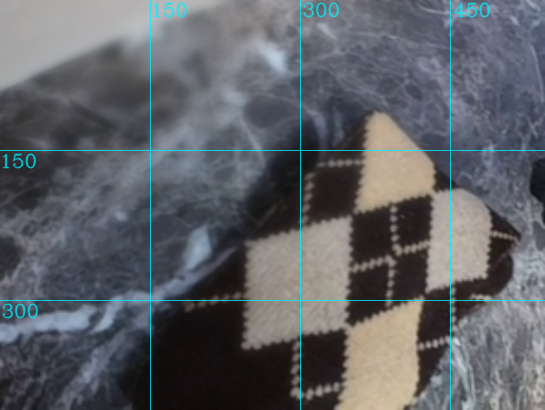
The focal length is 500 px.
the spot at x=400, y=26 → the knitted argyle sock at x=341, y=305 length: 13.6 cm
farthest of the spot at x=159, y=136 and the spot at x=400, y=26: the spot at x=400, y=26
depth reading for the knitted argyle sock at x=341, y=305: 14.3 cm
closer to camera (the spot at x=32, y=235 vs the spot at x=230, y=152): the spot at x=32, y=235
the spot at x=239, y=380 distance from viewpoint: 12.3 cm
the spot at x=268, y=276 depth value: 14.1 cm
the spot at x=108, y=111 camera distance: 13.8 cm
